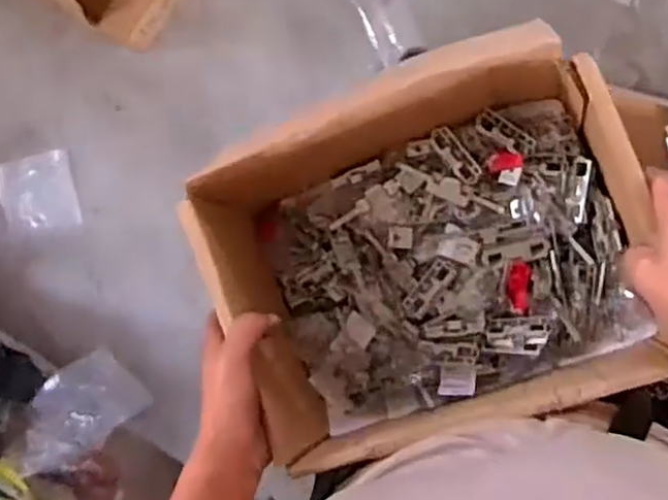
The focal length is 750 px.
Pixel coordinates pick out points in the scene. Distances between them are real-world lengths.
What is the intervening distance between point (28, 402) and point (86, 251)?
0.328 meters

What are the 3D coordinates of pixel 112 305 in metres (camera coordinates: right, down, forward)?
(-0.455, 0.115, 1.563)

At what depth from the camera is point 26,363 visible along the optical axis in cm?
154.7

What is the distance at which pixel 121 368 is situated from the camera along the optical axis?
1.463 meters

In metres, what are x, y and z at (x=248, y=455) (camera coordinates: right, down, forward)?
(-0.060, 0.144, 0.523)

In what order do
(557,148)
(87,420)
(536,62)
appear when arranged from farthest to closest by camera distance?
1. (87,420)
2. (557,148)
3. (536,62)

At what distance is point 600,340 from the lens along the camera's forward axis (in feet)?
1.966

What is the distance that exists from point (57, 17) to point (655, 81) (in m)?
1.292

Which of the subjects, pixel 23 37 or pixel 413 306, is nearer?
pixel 413 306

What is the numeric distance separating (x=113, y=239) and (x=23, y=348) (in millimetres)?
284

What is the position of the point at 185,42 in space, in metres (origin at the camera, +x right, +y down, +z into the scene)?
(-0.289, -0.405, 1.500)

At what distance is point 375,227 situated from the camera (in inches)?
25.19

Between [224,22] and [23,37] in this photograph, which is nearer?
[224,22]

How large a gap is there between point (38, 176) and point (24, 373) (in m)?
0.417

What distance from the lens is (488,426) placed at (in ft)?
1.675

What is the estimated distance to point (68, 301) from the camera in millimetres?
1572

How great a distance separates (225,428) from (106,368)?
1023 mm

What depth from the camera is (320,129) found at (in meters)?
0.548

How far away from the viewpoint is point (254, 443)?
52.9 cm

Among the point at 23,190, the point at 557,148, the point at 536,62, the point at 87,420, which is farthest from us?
the point at 23,190

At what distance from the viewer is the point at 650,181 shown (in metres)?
0.489

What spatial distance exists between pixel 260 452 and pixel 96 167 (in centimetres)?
118.0
